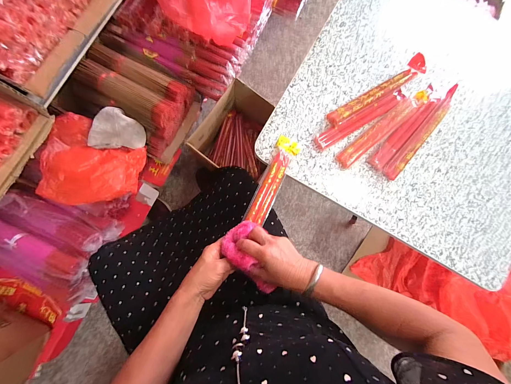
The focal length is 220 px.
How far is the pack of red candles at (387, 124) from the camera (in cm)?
52.8
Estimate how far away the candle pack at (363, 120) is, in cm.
52.6
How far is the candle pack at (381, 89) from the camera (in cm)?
52.7
